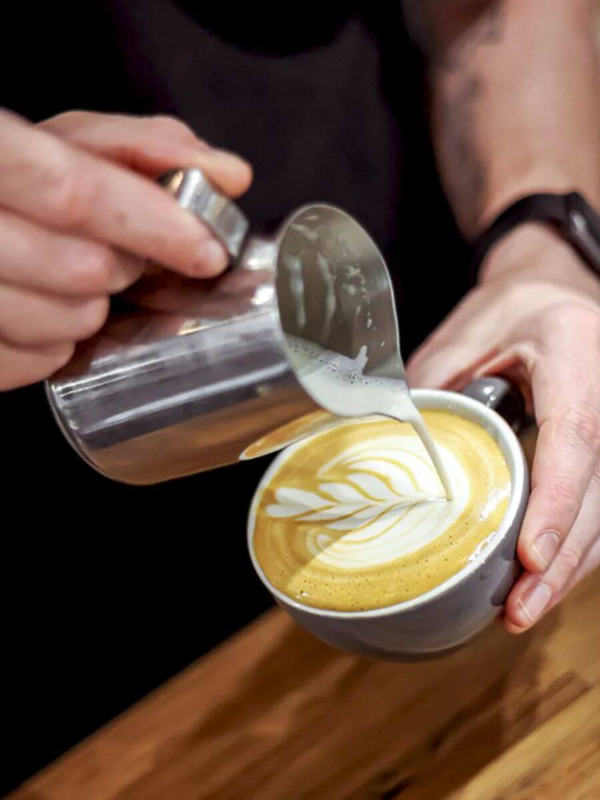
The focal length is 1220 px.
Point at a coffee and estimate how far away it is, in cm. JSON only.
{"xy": [379, 511], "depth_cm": 44.0}
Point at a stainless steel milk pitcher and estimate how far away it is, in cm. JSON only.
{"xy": [229, 349], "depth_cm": 34.1}
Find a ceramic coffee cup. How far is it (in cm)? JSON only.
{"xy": [455, 595], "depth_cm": 38.8}
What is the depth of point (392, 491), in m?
0.451
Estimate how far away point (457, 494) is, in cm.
43.2
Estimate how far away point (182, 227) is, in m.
0.328
